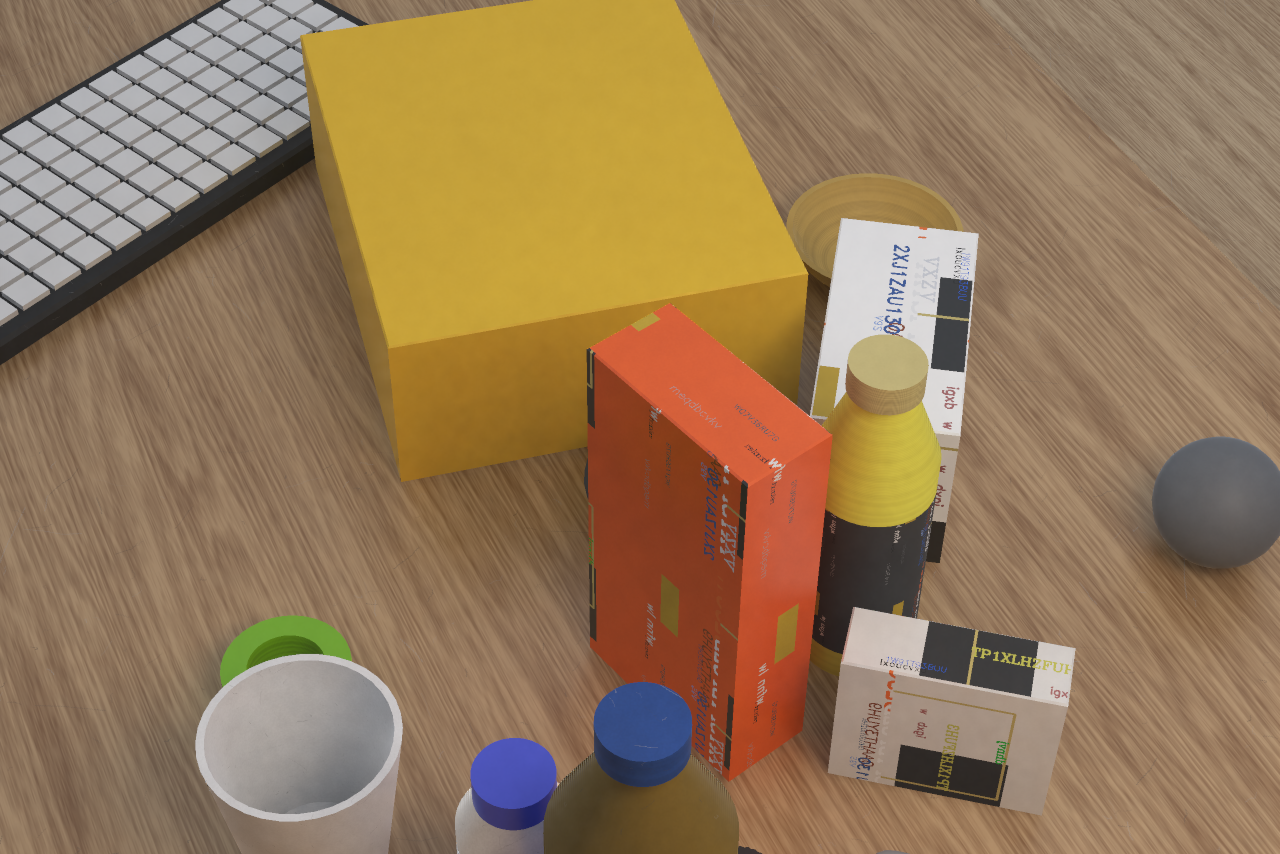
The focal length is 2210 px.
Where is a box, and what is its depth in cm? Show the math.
Pixel: (950, 710)
Edge pixels: (838, 688), (1061, 732)
Span in the image = √((1061 − 838)² + (732 − 688)²) = 227 px
Real span ≈ 8.5 cm
Depth = focal length × real span ÷ span in the image = 2210 × 8.5 ÷ 227 = 82.8 cm
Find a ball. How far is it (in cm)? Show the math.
Pixel: (1218, 502)
Edge pixels: (1216, 437), (1216, 567)
Span in the image = 567 − 437 = 130 px
Real span ≈ 5.5 cm
Depth = focal length × real span ÷ span in the image = 2210 × 5.5 ÷ 130 = 93.5 cm
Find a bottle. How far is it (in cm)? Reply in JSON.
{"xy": [876, 493], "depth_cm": 83.6}
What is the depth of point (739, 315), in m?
0.973
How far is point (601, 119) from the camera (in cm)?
104.0
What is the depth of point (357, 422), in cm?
101.7
